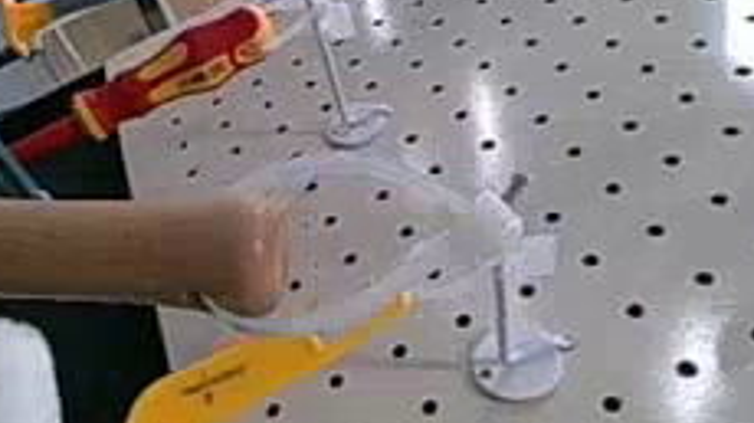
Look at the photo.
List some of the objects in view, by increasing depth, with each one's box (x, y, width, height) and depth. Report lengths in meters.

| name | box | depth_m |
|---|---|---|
| white pegboard hook | [466, 174, 108, 226] | 0.267 |
| orange handled tool | [13, 7, 259, 157] | 0.327 |

